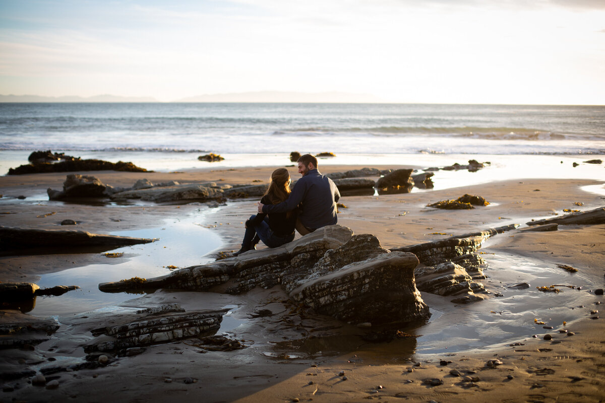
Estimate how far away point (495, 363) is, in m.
3.789
